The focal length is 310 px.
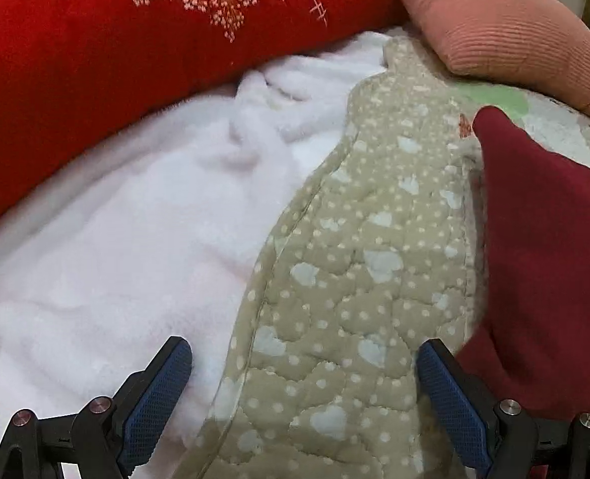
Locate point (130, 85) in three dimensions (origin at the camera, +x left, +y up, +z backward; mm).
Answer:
(108, 102, -166)

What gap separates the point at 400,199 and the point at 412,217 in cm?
1.3

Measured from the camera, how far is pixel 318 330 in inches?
4.20

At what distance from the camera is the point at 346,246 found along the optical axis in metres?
0.132

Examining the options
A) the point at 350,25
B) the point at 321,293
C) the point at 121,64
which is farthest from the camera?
the point at 350,25

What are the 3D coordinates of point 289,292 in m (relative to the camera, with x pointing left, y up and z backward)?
(0.002, -0.020, -0.114)

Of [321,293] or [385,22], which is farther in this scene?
[385,22]

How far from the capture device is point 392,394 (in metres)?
0.094

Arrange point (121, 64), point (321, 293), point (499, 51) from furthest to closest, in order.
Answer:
point (499, 51), point (121, 64), point (321, 293)

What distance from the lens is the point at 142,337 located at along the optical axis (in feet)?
0.359

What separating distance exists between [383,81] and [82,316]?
278 millimetres

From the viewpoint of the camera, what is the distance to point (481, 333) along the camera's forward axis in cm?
10.0

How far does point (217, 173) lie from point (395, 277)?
116mm

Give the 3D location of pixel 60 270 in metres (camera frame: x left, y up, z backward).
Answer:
(0.127, -0.014, -0.132)

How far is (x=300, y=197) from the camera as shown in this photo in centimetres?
14.4

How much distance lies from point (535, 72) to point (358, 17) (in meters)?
0.235

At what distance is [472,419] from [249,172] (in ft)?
0.506

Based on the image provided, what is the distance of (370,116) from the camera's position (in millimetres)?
199

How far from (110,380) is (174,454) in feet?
0.125

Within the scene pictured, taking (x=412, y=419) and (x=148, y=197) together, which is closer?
(x=412, y=419)

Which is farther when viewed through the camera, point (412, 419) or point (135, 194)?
point (135, 194)

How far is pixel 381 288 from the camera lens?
12.1 cm

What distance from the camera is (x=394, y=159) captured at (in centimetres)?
17.4
